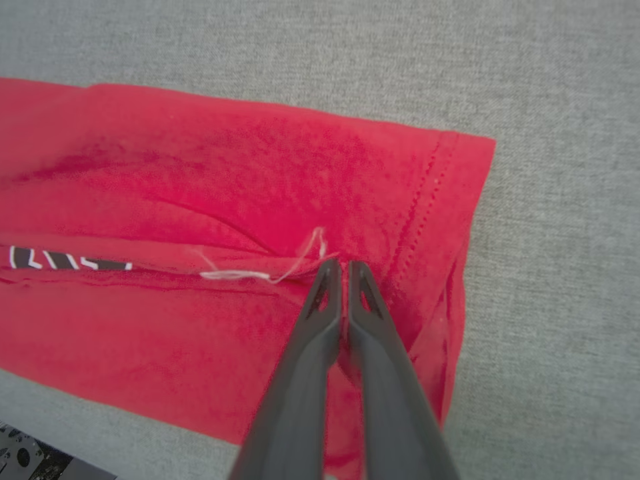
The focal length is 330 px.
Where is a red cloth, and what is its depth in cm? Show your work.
Location: (147, 177)
Endpoints: (150, 417), (201, 97)
Span in pixels = sqrt((201 - 150)**2 + (417 - 97)**2) = 324 px
Real span ~ 14.1 cm
Depth = focal length * real span / span in pixels = 330 * 14.1 / 324 = 14.4 cm
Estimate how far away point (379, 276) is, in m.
0.117
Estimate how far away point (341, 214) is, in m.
0.123
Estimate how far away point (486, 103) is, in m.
0.122
